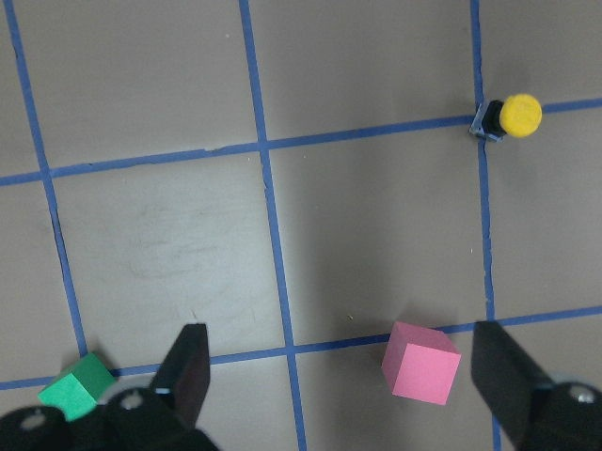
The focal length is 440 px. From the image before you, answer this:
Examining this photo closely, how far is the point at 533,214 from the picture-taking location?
0.495m

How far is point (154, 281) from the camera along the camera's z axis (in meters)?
0.495

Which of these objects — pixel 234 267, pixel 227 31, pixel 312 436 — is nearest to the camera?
pixel 227 31

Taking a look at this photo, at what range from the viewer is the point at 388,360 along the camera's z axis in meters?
0.498

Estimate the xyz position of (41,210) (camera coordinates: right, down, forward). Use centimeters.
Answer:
(-29.1, -1.4, 47.8)

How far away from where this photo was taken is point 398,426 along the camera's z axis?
0.532m

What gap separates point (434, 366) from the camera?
455 mm

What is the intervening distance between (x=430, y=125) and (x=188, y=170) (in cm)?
26.6

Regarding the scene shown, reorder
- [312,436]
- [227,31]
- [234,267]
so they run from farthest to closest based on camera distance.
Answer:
[312,436]
[234,267]
[227,31]

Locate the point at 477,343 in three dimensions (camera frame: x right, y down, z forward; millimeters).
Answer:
(54, 38, 140)

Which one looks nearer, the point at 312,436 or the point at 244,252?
the point at 244,252

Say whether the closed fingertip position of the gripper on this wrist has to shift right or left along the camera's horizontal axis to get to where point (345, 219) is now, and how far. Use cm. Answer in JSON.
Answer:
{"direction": "right", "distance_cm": 3.0}

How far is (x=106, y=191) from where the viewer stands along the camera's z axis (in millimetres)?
477

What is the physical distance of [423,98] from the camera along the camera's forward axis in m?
0.471

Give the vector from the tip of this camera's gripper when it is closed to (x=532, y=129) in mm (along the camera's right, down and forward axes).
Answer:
(195, -126, 245)

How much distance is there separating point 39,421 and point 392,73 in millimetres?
449

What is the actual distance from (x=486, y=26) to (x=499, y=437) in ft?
1.570

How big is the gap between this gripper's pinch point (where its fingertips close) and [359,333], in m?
0.366

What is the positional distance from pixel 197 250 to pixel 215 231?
0.030 m

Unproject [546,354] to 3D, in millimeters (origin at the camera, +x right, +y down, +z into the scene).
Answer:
(282, 156, 522)

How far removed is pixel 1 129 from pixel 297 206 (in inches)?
12.75

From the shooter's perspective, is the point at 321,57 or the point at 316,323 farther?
the point at 316,323

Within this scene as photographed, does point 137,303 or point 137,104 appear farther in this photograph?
point 137,303

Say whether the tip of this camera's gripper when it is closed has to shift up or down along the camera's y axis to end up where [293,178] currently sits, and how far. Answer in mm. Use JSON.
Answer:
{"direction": "up", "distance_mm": 89}

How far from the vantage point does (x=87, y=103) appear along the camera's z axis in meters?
0.462

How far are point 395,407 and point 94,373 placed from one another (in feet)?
1.141

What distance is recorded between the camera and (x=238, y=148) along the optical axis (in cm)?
47.4
